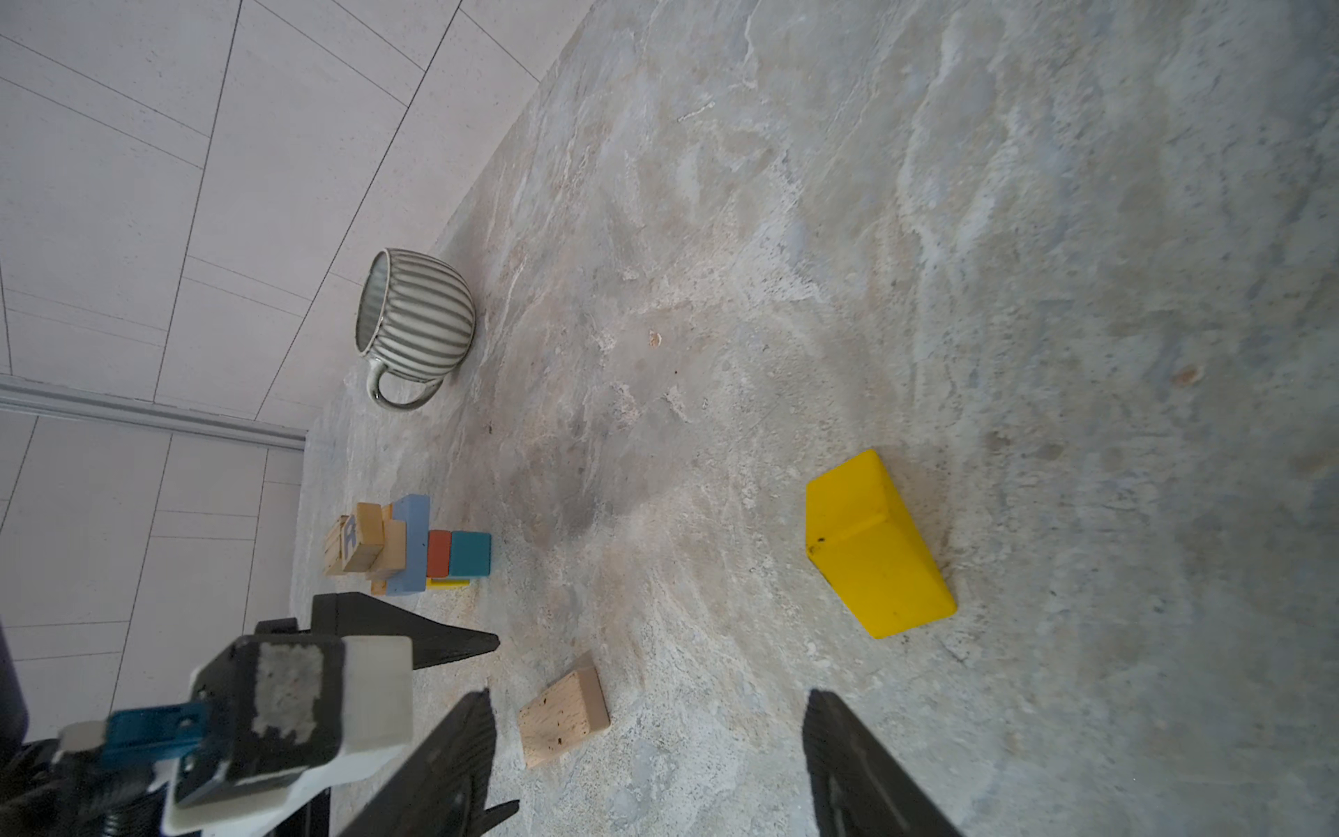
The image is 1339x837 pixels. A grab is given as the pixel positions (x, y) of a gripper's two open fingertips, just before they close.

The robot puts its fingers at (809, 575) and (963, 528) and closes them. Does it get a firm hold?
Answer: Yes

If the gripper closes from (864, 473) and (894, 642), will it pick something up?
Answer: No

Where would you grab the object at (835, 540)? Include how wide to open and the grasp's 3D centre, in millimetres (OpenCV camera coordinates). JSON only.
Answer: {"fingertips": [[807, 569], [945, 502]], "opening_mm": 52, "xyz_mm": [79, 29, 165]}

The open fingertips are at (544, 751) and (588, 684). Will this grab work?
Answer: No

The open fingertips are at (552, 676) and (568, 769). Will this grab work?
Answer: Yes

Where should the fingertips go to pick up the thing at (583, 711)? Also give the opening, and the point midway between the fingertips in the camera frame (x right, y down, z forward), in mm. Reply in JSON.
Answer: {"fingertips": [[554, 668], [577, 775]], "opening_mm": 52, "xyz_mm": [-44, 138, 261]}

